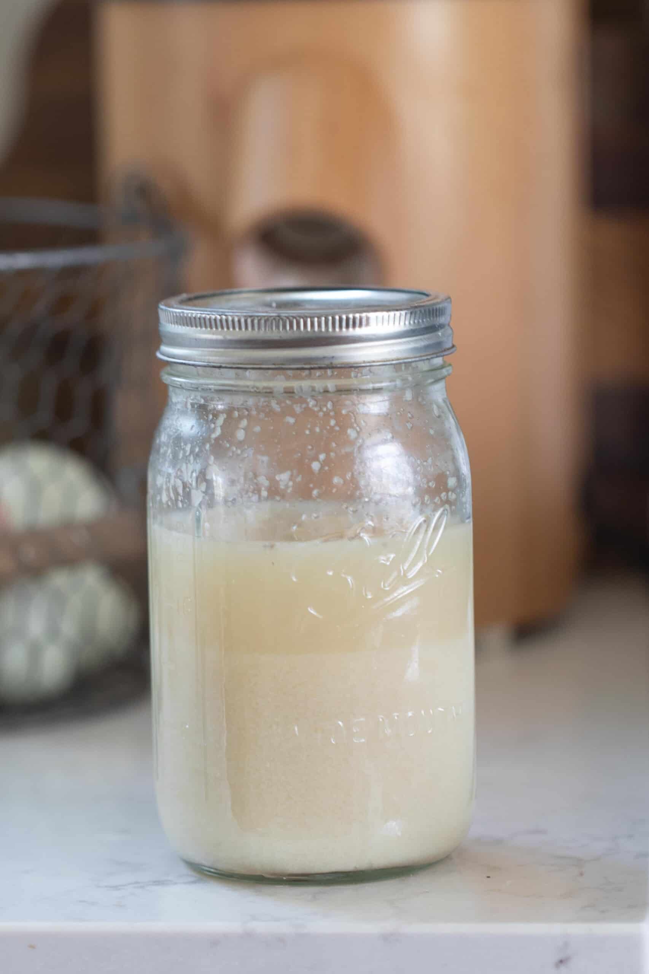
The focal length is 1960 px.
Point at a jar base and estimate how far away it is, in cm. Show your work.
Position in the image: (313, 876)
Edges: (190, 868), (438, 860)
Span in pixels = √((438 - 190)² + (868 - 860)²) = 248 px
Actual span ≈ 7.7 cm
Depth = focal length × actual span / span in pixels = 1960 × 7.7 / 248 = 60.9 cm
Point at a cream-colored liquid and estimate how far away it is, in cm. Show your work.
Position in the image: (314, 697)
Edges: (305, 873), (320, 543)
Span in pixels = √((320 - 305)² + (873 - 543)²) = 330 px
Actual span ≈ 10.1 cm
Depth = focal length × actual span / span in pixels = 1960 × 10.1 / 330 = 60.0 cm
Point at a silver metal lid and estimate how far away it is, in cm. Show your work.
Position in the image: (304, 328)
Edges: (161, 331), (447, 325)
Span in pixels = √((447 - 161)² + (331 - 325)²) = 286 px
Actual span ≈ 8.6 cm
Depth = focal length × actual span / span in pixels = 1960 × 8.6 / 286 = 58.9 cm
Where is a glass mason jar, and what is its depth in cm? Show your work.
Position in the image: (309, 586)
Edges: (304, 294), (318, 879)
Span in pixels = √((318 - 304)² + (879 - 294)²) = 585 px
Actual span ≈ 17.9 cm
Depth = focal length × actual span / span in pixels = 1960 × 17.9 / 585 = 60.0 cm
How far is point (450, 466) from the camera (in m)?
0.62
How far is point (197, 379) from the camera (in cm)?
61.0
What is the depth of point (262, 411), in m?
0.60
